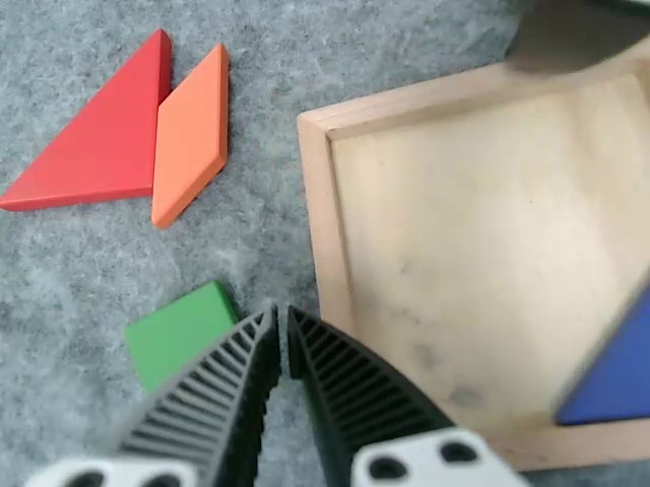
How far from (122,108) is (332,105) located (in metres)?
0.08

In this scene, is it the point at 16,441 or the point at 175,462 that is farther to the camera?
the point at 16,441

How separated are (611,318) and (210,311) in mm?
119

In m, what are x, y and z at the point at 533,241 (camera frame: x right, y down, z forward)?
(0.064, -0.001, 0.140)

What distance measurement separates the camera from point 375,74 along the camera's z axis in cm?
16.1

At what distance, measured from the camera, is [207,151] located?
0.16 metres

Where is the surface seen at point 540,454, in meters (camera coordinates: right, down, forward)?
(0.059, 0.056, 0.124)

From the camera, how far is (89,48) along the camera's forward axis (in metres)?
0.18

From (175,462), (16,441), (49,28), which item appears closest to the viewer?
(175,462)

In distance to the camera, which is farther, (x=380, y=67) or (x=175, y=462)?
(x=380, y=67)

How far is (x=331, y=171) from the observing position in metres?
0.15

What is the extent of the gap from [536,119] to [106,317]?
159mm

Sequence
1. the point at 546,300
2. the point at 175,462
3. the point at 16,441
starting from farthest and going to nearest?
the point at 16,441, the point at 546,300, the point at 175,462

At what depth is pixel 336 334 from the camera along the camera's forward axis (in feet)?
0.37

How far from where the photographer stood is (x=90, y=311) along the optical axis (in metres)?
0.16

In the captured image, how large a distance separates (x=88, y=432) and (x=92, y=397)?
0.01 metres

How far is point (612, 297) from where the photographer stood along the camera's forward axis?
13.2 cm

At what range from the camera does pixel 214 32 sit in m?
0.18

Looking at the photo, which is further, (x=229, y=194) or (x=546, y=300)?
(x=229, y=194)

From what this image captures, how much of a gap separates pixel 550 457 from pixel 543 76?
11.4cm

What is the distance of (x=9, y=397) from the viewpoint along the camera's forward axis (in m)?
0.16

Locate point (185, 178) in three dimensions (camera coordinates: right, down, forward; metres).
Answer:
(-0.048, -0.023, 0.159)

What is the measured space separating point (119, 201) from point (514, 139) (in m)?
0.14
